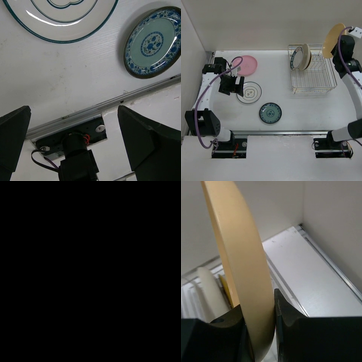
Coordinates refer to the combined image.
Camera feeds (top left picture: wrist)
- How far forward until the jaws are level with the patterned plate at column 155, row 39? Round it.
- Estimated 0.20 metres.
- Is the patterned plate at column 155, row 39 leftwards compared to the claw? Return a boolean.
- False
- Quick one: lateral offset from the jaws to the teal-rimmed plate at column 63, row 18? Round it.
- It comes to 0.02 metres to the left.
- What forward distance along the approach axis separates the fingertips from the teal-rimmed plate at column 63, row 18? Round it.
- Around 0.17 metres forward.
